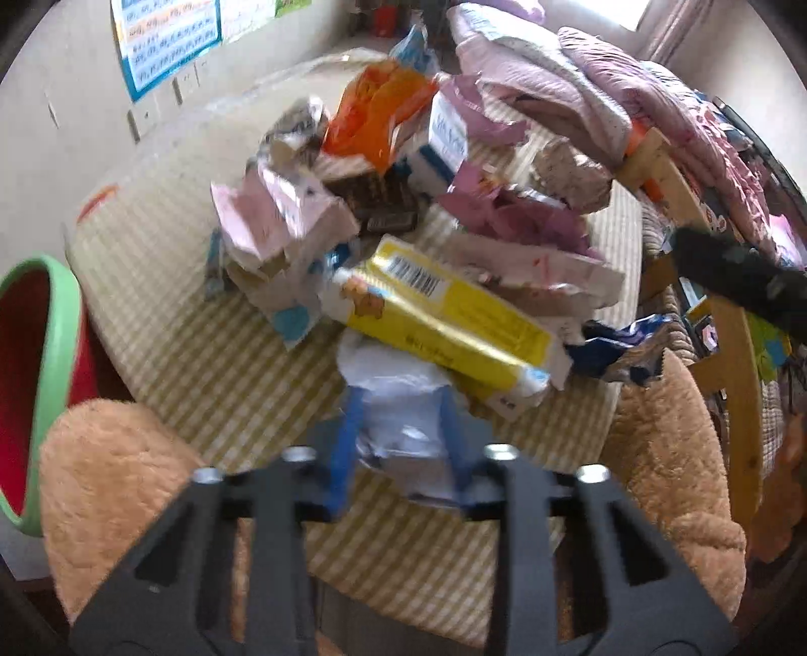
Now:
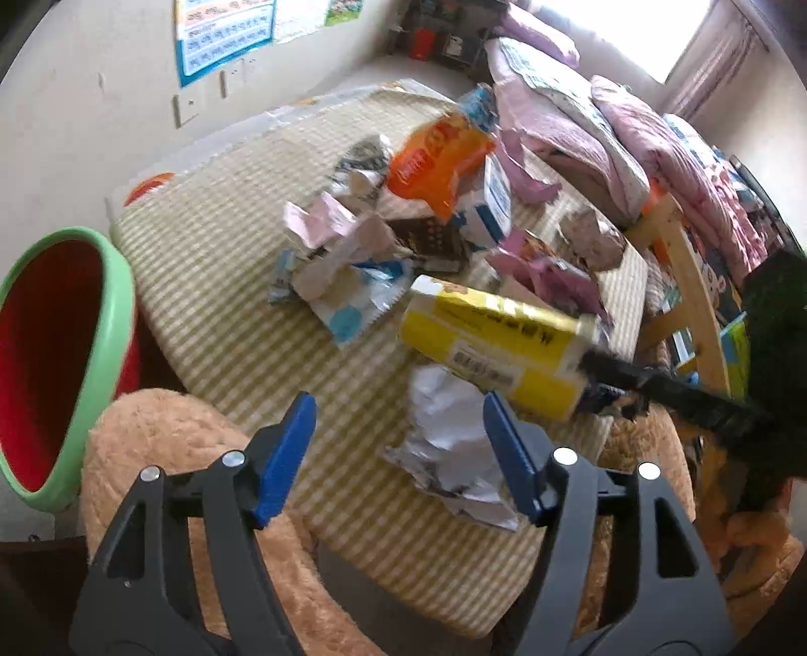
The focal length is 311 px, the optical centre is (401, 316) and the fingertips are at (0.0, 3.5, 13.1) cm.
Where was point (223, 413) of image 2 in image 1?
[162, 418]
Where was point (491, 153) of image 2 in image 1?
[437, 97]
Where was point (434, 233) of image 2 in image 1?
[376, 188]
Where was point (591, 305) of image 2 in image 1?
[573, 242]
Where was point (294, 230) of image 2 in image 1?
[221, 210]
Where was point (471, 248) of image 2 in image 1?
[426, 200]
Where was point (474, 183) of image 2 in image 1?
[417, 128]
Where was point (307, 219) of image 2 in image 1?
[236, 197]
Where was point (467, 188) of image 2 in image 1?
[409, 134]
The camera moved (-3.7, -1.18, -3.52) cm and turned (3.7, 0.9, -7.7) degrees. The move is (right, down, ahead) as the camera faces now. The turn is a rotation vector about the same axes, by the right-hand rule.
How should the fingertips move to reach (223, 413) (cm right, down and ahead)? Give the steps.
In image 1: (162, 418)
Lens distortion: too large to triangulate
Estimated depth ≈ 16.7 cm
Right of the camera ≈ -11.3 cm
Down from the camera ≈ 6.2 cm
Offset = (right, down, depth) - fingertips = (-11.3, 6.2, 16.7) - (0.0, 3.5, 13.1) = (-11.3, 2.7, 3.6) cm
Between the fingers? no
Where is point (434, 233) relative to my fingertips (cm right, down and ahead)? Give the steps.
In image 1: (376, 188)
Lens distortion: small
Corrected for the turn = (376, 188) rotated by (-3.7, -0.9, 7.7) degrees = (387, 208)
Shift in x = 387 - 434 = -47 px
Pixels from centre = 387 - 401 = -14 px
Depth = (focal length * move right - pixels from centre * move ahead) / shift = (311 * (-3.7) - (-14) * (-3.52)) / (-47) = (-1150.7 - 49.28) / (-47) = -1199.98 / (-47) = 25.5 cm
Right of the camera ≈ 2.8 cm
Down from the camera ≈ -7.0 cm
Offset = (right, down, depth) - fingertips = (2.8, -7.0, 25.5) - (0.0, 3.5, 13.1) = (2.8, -10.5, 12.4) cm
Between the fingers? no
